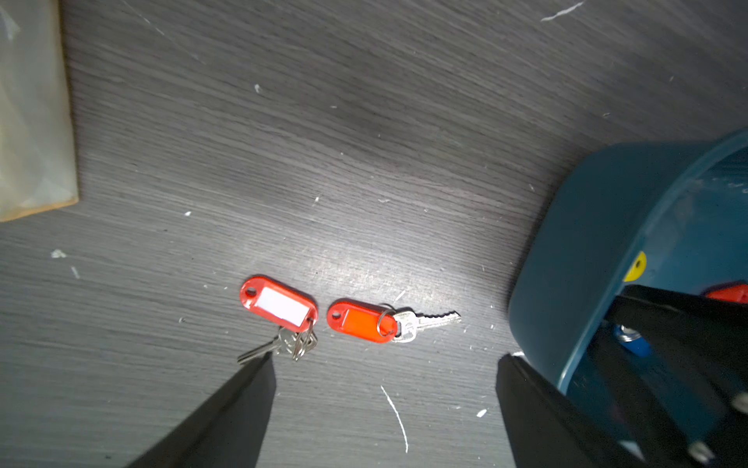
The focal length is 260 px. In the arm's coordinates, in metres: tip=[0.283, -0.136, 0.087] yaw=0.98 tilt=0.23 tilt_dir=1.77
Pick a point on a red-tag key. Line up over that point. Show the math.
Red-tag key: pixel (269, 298)
Spot straight below the gripper: (360, 274)
Error right in the picture ≈ -0.057 m
Error up in the picture ≈ -0.009 m
Picture right, in the arm's axes = (cos(yaw), sin(yaw)) = (cos(0.98), sin(0.98)) = (0.557, 0.830)
Picture up, in the arm's axes = (-sin(yaw), cos(yaw)) = (-0.830, 0.557)
Move = error right * picture right + error up * picture up = -0.057 * (0.557, 0.830) + (-0.009) * (-0.830, 0.557) = (-0.024, -0.052) m
Goal = tip + move = (0.283, -0.136) + (-0.024, -0.052) = (0.259, -0.188) m
Distance to move = sqrt((-0.024)^2 + (-0.052)^2) = 0.057 m
Lined up to begin with (within 0.02 m)? 0.057 >= 0.02, so no
